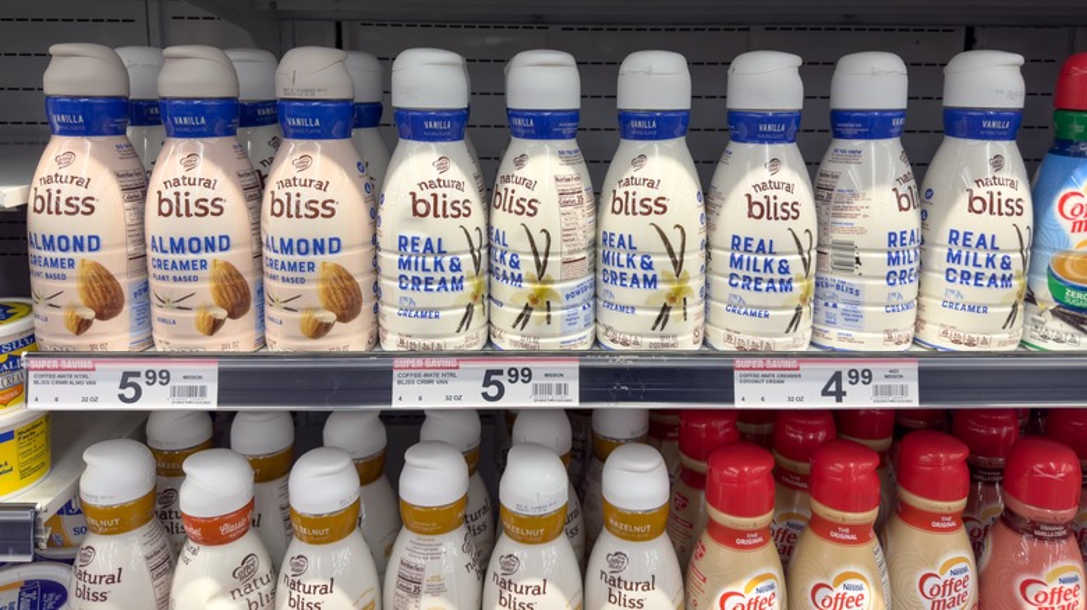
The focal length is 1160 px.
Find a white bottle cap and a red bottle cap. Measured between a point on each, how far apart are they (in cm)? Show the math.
White bottle cap: at (984, 81), depth ≈ 89.2 cm
Red bottle cap: at (740, 479), depth ≈ 92.4 cm
Gap across the image ≈ 36.1 cm
Depth gap = 92.4 - 89.2 = 3.2 cm
Straight-line distance = √(gap across the image² + depth gap²) = √(36.1² + 3.2²) = 36.2 cm
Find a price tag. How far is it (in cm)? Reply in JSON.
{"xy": [121, 383], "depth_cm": 86.2}
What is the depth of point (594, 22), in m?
1.176
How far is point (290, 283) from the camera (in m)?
0.877
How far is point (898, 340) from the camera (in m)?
0.909
